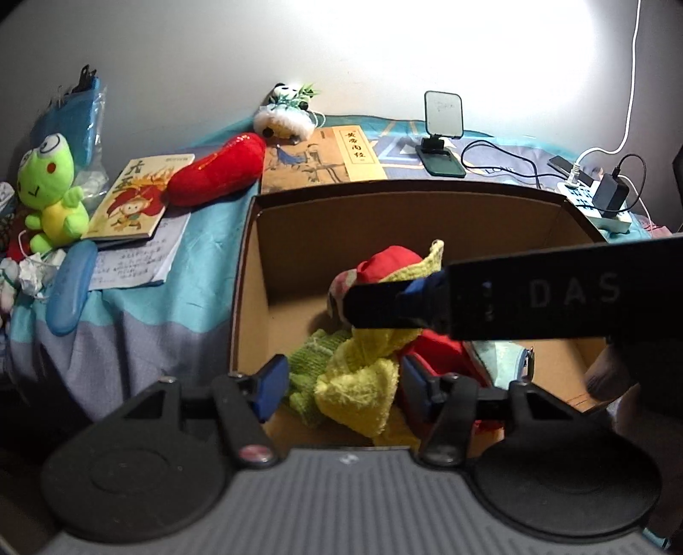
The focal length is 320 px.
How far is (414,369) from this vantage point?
12.1 centimetres

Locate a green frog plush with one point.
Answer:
[49,188]

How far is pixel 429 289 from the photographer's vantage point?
0.095 meters

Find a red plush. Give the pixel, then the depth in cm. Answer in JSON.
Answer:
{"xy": [218, 171], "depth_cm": 38.9}

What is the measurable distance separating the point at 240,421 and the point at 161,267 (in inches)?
13.32

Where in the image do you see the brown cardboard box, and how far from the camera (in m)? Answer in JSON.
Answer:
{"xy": [384, 214], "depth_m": 0.271}

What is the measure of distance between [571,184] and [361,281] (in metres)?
0.465

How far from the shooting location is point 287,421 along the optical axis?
0.225 metres

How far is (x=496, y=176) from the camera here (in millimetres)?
490

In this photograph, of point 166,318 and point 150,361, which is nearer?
point 150,361

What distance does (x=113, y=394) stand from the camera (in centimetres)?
22.2

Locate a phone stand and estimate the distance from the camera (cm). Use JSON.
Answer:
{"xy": [442, 132], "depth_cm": 47.1}

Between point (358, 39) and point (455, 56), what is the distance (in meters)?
0.187

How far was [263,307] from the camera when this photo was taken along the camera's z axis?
10.04 inches

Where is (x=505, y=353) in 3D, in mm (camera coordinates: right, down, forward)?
(117, 53, 221)

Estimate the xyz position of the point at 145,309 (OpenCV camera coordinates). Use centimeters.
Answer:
(-22.5, 2.8, 29.2)

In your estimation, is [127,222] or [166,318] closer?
[166,318]

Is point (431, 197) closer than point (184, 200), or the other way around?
point (431, 197)

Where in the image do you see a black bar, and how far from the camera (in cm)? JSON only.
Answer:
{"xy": [512, 295], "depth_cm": 6.3}

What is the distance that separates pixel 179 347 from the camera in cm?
26.6

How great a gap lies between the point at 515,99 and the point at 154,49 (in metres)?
0.722

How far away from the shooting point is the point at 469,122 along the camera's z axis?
1.880ft

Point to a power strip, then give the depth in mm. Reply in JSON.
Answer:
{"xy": [610, 222], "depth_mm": 403}
